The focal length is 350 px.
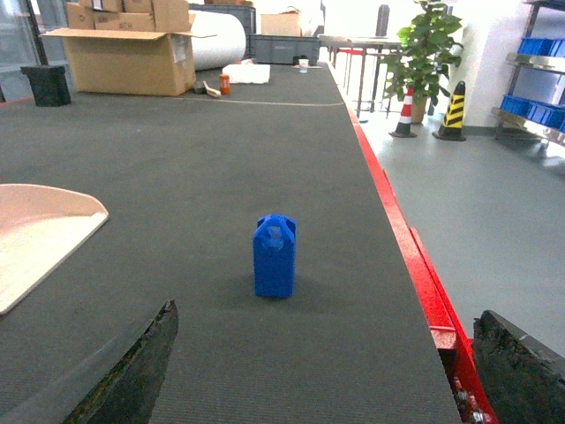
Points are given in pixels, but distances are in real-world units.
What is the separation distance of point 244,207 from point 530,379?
576 mm

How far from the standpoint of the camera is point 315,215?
2.011 ft

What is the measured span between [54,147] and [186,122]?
387 millimetres

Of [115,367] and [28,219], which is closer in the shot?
[115,367]

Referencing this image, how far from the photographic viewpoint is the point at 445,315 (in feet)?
1.311

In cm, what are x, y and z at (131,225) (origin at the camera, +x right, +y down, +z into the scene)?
(-25.2, 1.0, 56.5)

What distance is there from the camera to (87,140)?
957mm

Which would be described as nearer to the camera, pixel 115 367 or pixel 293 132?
pixel 115 367

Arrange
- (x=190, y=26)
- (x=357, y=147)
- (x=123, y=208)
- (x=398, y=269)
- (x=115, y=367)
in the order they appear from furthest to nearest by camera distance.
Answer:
1. (x=190, y=26)
2. (x=357, y=147)
3. (x=123, y=208)
4. (x=398, y=269)
5. (x=115, y=367)

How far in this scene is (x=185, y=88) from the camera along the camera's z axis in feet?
5.338

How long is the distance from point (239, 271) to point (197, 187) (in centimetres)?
30.0

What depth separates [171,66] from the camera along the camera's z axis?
1472 mm

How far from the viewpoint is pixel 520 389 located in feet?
0.264

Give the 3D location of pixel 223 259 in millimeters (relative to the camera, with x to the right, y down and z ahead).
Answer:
(-89, 55, 489)

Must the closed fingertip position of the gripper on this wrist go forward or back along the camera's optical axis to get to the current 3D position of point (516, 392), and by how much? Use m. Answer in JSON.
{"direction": "back", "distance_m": 0.020}

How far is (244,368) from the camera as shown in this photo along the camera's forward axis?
1.099 ft

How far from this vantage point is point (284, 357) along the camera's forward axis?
34.7cm

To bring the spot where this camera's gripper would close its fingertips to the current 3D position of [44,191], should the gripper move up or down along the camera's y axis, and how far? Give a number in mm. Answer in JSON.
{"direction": "up", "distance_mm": 67}

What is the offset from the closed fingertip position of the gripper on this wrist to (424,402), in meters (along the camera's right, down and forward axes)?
(0.110, 0.138, 0.207)

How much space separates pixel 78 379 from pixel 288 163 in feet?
2.613

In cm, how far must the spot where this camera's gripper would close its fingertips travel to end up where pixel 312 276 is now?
36.3

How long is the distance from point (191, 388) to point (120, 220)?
356mm

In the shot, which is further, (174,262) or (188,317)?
(174,262)

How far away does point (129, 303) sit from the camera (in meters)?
0.409

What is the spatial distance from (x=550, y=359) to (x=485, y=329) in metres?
0.018

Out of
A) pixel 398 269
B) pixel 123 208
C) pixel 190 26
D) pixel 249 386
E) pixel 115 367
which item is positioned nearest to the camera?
pixel 115 367

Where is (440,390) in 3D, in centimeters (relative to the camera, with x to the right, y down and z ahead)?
(13.8, 15.5, 31.8)
